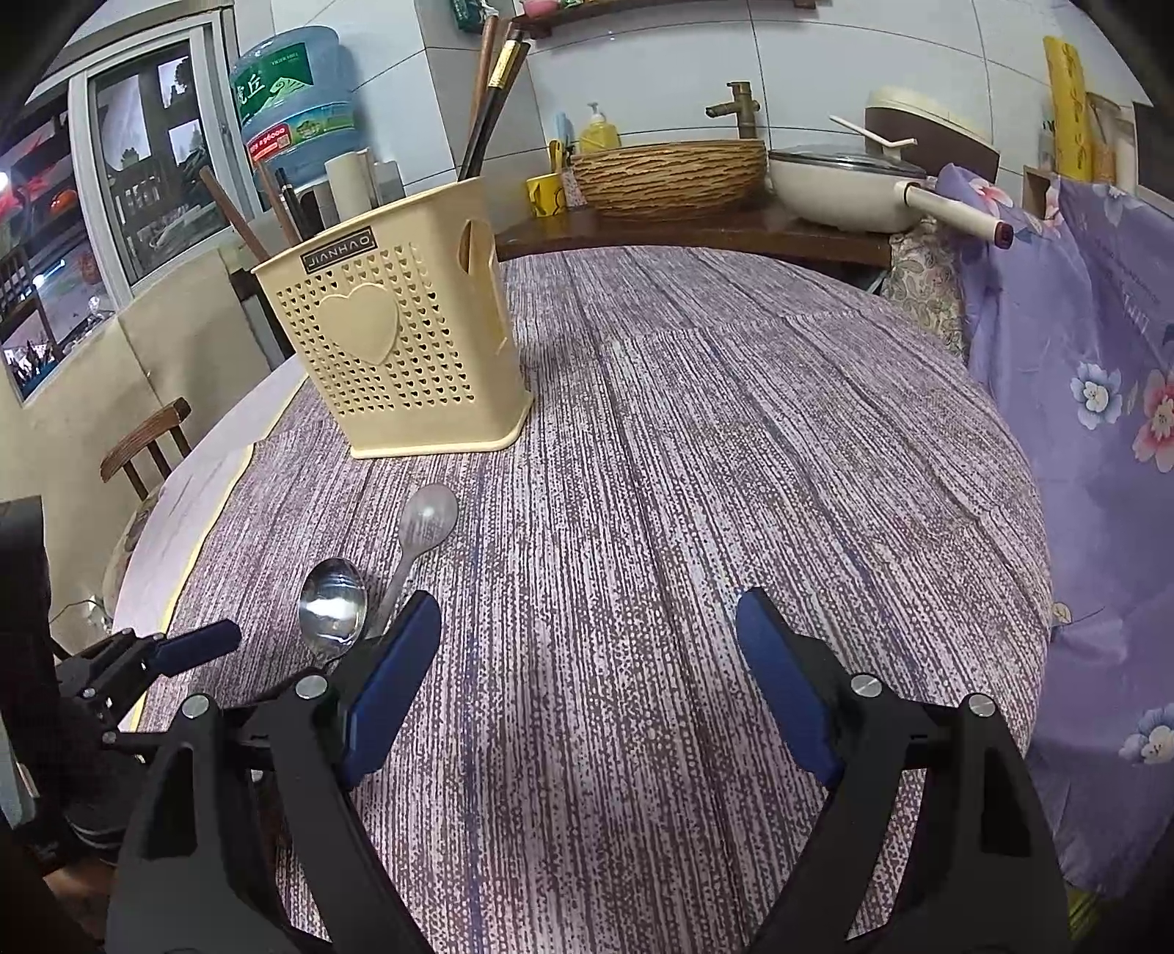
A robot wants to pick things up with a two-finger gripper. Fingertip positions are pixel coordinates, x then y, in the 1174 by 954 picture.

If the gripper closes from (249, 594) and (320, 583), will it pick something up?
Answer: No

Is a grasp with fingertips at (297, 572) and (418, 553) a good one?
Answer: No

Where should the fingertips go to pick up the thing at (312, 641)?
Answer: [[295, 592], [402, 629]]

